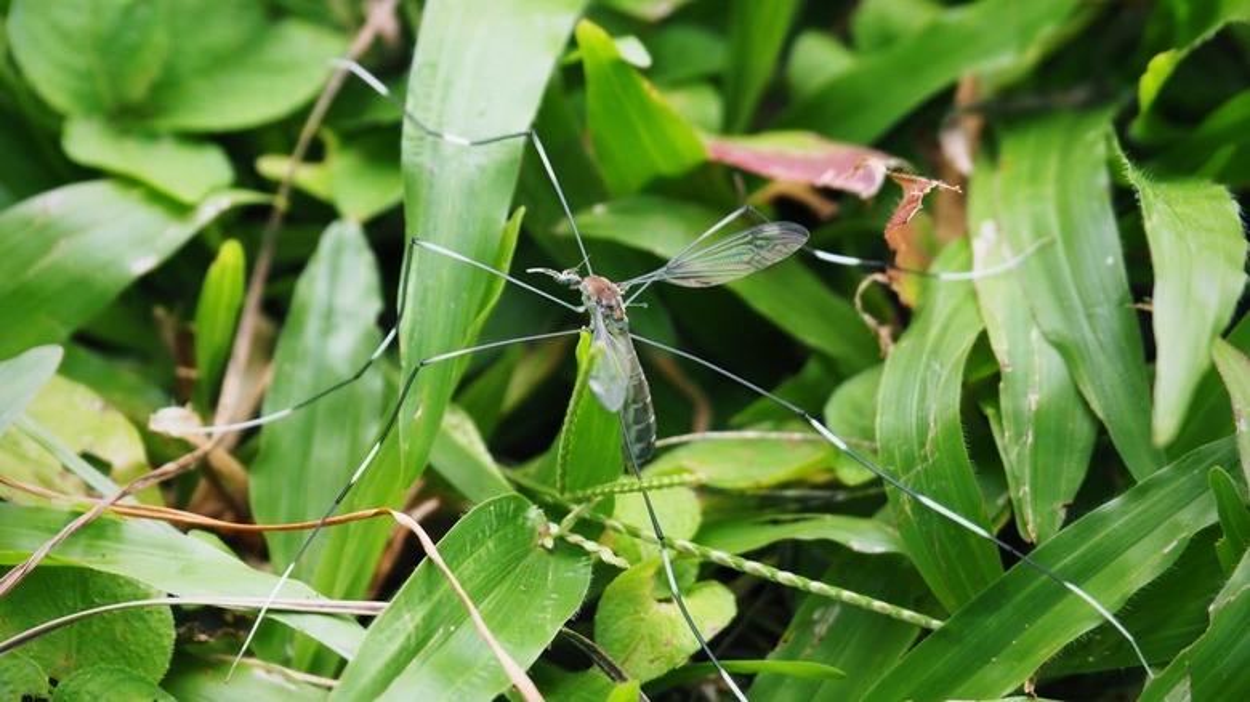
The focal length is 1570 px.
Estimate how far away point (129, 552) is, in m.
0.112
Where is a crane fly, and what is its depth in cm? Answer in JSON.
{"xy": [624, 363], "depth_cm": 11.4}
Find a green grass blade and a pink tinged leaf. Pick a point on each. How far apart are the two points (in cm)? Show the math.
Green grass blade: pixel (330, 420), depth ≈ 12.9 cm
Pink tinged leaf: pixel (806, 161), depth ≈ 13.7 cm
Difference across the image ≈ 4.6 cm
Depth difference = 13.7 - 12.9 = 0.8 cm
Straight-line distance = √(difference across the image² + depth difference²) = √(4.6² + 0.8²) = 4.7 cm
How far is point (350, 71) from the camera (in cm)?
15.2
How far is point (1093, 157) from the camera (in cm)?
13.6
